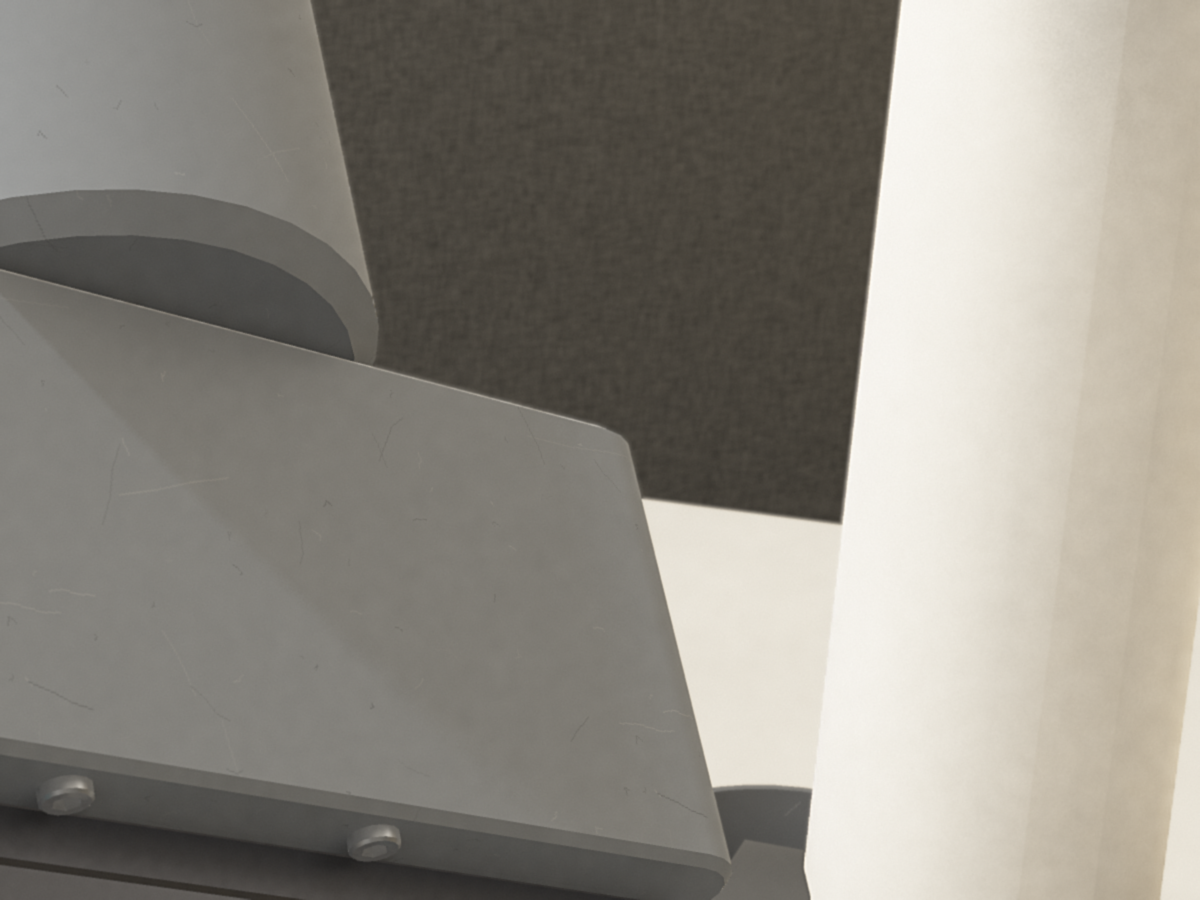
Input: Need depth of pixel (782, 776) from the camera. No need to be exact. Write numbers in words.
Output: Four feet.
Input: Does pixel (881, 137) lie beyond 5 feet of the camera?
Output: Yes.
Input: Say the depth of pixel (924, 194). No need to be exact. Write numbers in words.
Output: Two feet.
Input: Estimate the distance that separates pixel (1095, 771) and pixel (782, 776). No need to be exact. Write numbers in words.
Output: Two feet.
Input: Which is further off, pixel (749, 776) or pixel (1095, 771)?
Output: Pixel (749, 776).
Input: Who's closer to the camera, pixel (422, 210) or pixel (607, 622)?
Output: Pixel (607, 622).
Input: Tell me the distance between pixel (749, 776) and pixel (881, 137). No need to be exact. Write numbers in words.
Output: Eight feet.
